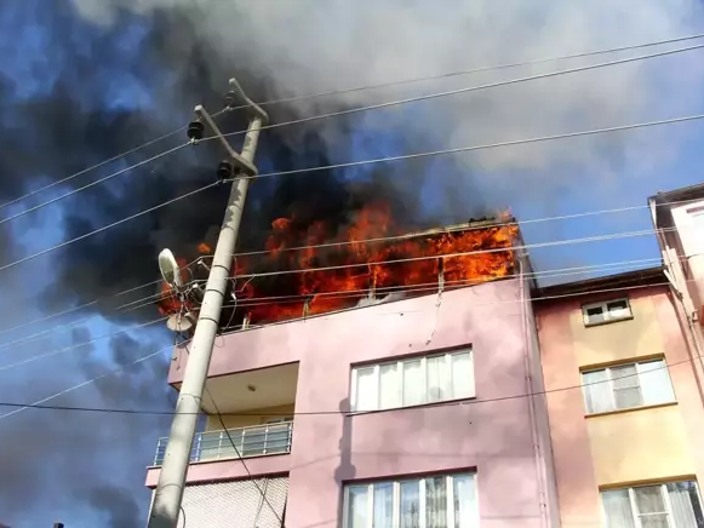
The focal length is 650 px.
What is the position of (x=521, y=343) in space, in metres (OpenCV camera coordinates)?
(3.91, 1.83, 14.98)

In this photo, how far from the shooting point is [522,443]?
13.5m

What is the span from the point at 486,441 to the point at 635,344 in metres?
5.18

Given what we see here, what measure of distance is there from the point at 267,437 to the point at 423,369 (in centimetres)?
434

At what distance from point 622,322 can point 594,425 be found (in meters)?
3.05

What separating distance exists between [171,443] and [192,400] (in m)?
0.55

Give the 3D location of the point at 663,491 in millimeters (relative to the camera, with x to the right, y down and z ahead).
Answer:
(6639, 4846, 13802)

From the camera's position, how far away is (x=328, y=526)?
13.7 meters

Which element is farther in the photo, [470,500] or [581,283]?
[581,283]

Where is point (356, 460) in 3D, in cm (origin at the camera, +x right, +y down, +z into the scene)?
(11, 440, 1459)

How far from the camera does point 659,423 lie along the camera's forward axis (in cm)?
1462

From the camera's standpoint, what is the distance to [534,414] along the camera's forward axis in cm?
1396

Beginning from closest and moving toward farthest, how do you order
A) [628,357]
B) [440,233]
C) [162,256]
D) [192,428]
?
[192,428] → [162,256] → [628,357] → [440,233]

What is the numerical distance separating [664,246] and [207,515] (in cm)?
1357

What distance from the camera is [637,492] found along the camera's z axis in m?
14.1

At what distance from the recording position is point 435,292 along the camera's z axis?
56.2 ft

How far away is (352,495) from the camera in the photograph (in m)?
14.3

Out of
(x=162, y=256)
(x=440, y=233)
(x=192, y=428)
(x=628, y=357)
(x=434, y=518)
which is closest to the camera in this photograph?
(x=192, y=428)

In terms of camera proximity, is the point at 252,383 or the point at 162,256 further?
the point at 252,383

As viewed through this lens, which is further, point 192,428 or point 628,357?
point 628,357

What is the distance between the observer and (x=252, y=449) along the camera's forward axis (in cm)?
1649

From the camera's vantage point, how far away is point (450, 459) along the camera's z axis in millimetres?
13813

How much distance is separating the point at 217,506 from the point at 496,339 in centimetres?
770
